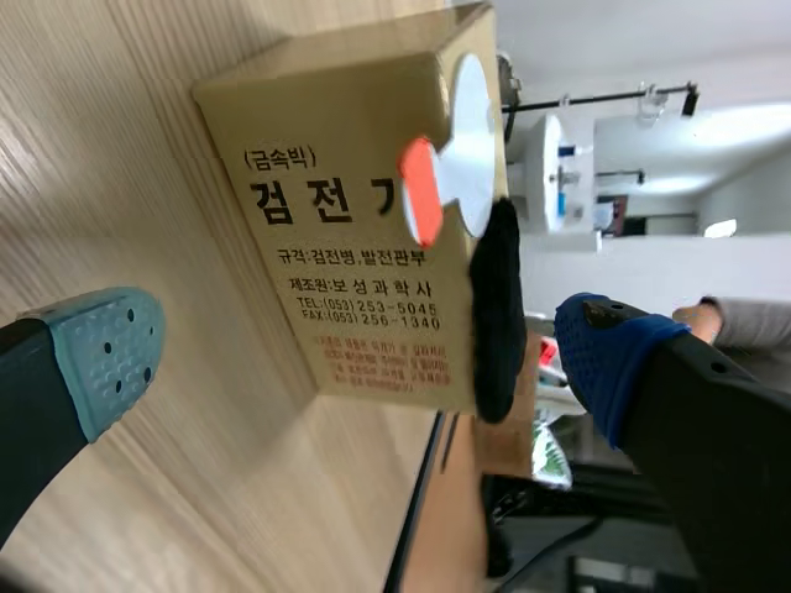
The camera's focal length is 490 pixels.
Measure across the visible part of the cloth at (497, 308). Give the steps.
Physical span: about 10.6 cm
Opposite edges: (494, 203), (502, 420)
Span in the image = sqrt((502 - 494)^2 + (420 - 203)^2) = 217 px
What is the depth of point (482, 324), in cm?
20.8
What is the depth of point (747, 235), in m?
2.276
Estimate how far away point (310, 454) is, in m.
0.287
